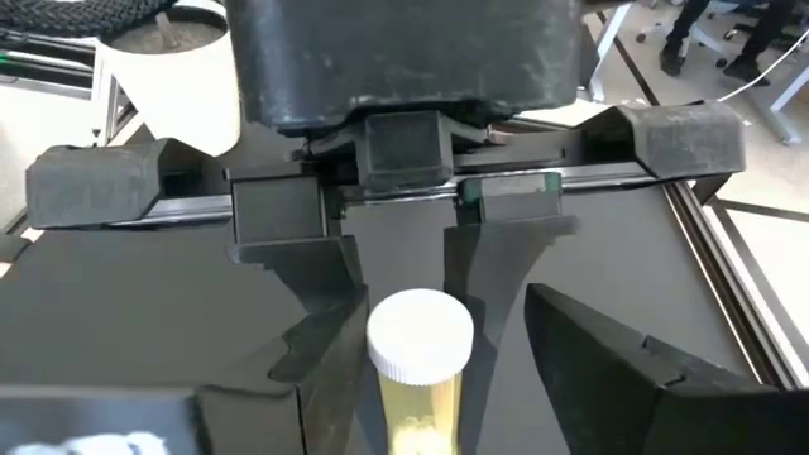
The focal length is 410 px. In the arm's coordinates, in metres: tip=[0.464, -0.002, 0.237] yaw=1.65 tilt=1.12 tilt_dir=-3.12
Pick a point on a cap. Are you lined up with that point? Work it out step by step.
Cap: pixel (420, 331)
Going straight down, the gripper lands at: (445, 298)
Offset right in the picture ≈ -0.007 m
Offset up in the picture ≈ -0.010 m
Picture right, in the arm's axes = (cos(yaw), sin(yaw)) = (cos(1.65), sin(1.65)) = (-0.079, 0.997)
Picture up, in the arm's axes = (-sin(yaw), cos(yaw)) = (-0.997, -0.079)
Move = offset right × picture right + offset up × picture up = -0.007 × (-0.079, 0.997) + (-0.010) × (-0.997, -0.079) = (0.011, -0.006) m
New position = tip + move = (0.464, -0.002) + (0.011, -0.006) = (0.475, -0.008) m
Distance to move = √(0.011² + (-0.006)²) = 0.013 m
Lined up (within 0.02 m)? 0.013 < 0.02, so yes
